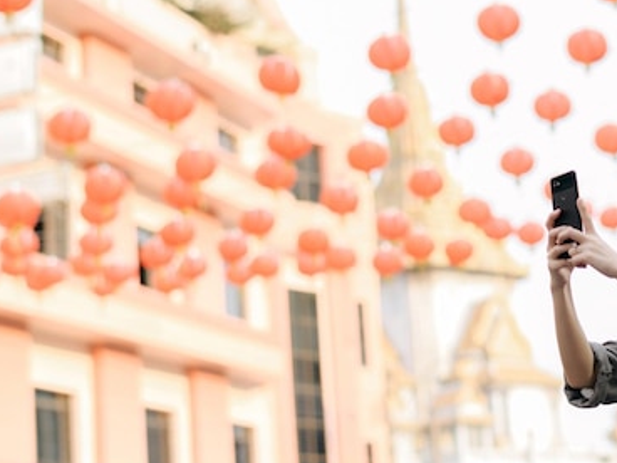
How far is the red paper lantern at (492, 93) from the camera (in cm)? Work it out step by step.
Opposite edges: (470, 90), (509, 90)
Actual size ≈ 30.9 cm
Apparent size = 509 - 470 = 39 px
Focal length ≈ 1620 px
Depth = focal length · actual size / apparent size = 1620 · 30.9 / 39 = 1283.5 cm
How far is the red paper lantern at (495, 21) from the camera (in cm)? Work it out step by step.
Opposite edges: (476, 23), (520, 23)
Actual size ≈ 32.7 cm
Apparent size = 520 - 476 = 44 px
Depth = focal length · actual size / apparent size = 1620 · 32.7 / 44 = 1204.0 cm
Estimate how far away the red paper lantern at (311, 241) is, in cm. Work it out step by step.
Opposite edges: (297, 241), (329, 241)
Actual size ≈ 32.3 cm
Apparent size = 329 - 297 = 32 px
Depth = focal length · actual size / apparent size = 1620 · 32.3 / 32 = 1635.2 cm
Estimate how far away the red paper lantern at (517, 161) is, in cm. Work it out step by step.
Opposite edges: (499, 163), (534, 163)
Actual size ≈ 30.4 cm
Apparent size = 534 - 499 = 35 px
Depth = focal length · actual size / apparent size = 1620 · 30.4 / 35 = 1407.1 cm
